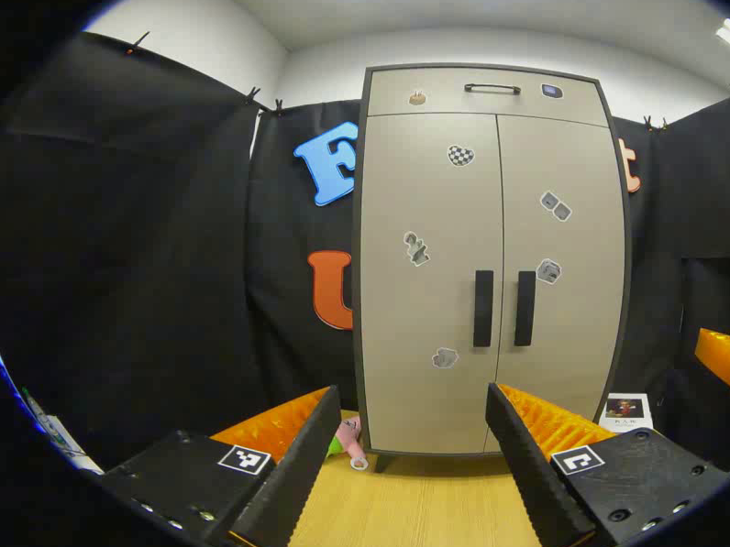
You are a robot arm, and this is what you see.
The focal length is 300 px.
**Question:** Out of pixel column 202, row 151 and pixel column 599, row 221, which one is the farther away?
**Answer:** Pixel column 202, row 151 lies farther out.

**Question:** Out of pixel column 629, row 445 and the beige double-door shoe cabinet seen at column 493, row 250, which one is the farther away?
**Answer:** The beige double-door shoe cabinet seen at column 493, row 250 lies farther out.

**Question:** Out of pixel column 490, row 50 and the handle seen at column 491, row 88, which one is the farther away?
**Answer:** Pixel column 490, row 50 lies farther out.

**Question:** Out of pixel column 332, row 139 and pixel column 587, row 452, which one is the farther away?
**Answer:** Pixel column 332, row 139 lies farther out.

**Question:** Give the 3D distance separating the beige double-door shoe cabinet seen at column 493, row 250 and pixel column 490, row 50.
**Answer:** About 1.49 m apart.

